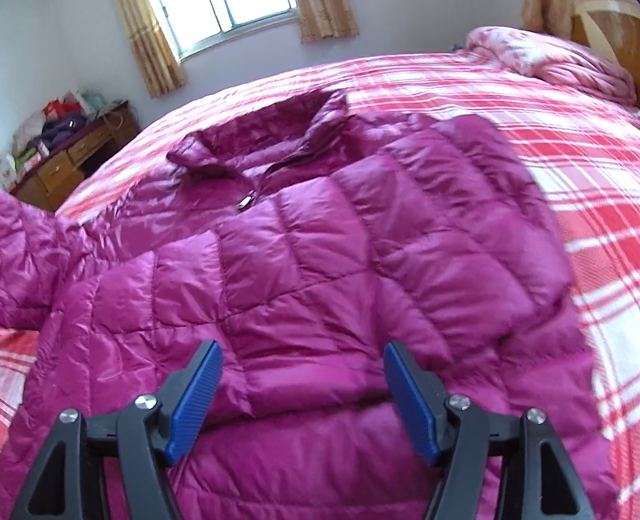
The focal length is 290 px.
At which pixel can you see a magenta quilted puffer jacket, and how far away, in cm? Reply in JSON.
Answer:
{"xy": [309, 251], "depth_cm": 16.3}

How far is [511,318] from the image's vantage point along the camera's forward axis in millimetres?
106

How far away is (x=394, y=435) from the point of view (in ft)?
0.317

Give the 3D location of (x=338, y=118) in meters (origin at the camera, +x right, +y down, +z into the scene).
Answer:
(0.018, -0.126, 0.234)

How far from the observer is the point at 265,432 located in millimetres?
108

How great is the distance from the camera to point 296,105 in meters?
0.324

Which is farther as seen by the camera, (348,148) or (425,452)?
(348,148)

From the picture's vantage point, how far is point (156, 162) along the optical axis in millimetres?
490

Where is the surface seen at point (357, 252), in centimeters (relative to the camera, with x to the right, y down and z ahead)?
(2.1, -0.4, 15.7)

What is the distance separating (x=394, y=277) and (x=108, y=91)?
2885 mm

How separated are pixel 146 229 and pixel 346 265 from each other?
0.646 feet

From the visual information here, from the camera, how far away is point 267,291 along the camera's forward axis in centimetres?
15.2

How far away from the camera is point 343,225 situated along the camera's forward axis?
172mm

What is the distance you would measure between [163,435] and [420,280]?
0.125m

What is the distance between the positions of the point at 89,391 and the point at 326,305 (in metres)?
0.147

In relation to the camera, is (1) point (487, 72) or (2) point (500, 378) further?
(1) point (487, 72)

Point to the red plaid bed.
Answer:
[591,213]

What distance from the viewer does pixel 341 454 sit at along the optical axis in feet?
0.311

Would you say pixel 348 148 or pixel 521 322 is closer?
pixel 521 322
